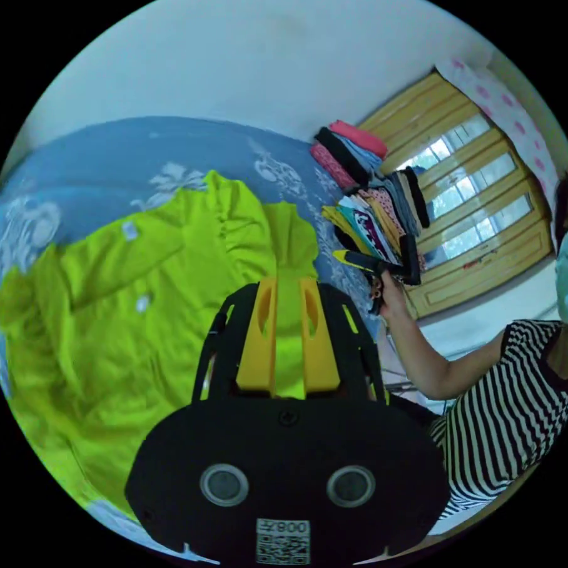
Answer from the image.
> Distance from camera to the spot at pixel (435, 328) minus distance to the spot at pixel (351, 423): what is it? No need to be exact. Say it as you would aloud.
one hundred twenty-two centimetres
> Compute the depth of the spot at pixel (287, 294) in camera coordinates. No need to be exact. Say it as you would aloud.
thirty-three centimetres
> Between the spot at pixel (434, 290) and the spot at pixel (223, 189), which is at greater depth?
the spot at pixel (434, 290)
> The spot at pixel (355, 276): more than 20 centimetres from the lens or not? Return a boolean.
true
